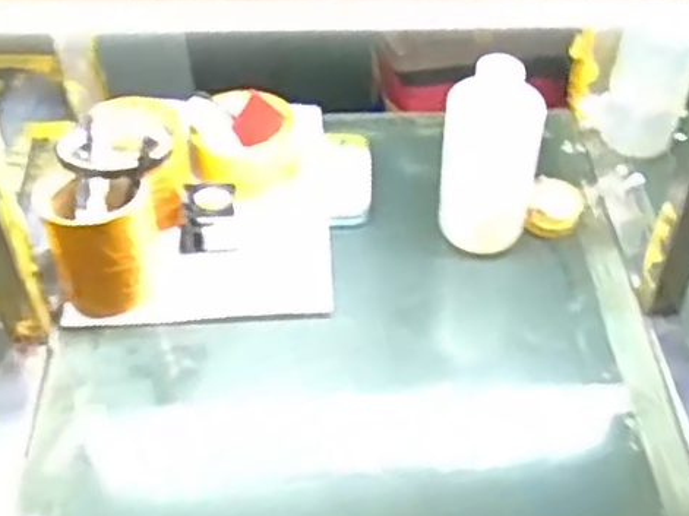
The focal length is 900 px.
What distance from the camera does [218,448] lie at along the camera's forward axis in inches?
26.02

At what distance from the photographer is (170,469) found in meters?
0.64

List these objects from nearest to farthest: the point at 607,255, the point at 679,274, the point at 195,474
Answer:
the point at 195,474
the point at 679,274
the point at 607,255

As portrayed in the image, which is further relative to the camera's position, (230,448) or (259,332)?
(259,332)

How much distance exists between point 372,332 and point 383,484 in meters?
0.17

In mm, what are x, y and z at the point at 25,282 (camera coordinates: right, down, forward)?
(-235, 18, 671)

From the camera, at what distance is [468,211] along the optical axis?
77.8cm

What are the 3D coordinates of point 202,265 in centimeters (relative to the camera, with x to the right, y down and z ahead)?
(-12.3, 0.6, 78.4)

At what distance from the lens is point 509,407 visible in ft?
2.29

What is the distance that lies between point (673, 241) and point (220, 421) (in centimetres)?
37.7

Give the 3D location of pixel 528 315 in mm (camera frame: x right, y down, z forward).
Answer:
(157, 49, 757)

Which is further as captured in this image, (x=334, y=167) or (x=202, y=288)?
(x=334, y=167)

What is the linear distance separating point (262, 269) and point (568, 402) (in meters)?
0.28

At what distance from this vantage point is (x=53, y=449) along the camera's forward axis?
0.65 meters

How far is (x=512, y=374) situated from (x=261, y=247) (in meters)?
0.25

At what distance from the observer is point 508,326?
757mm

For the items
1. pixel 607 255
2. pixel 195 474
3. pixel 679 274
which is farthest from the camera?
pixel 607 255

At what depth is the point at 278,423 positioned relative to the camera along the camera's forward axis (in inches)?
26.94

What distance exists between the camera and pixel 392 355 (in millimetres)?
735

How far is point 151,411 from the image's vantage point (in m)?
0.67

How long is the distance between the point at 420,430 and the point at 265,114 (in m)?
0.34

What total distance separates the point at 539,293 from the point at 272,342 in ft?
0.76
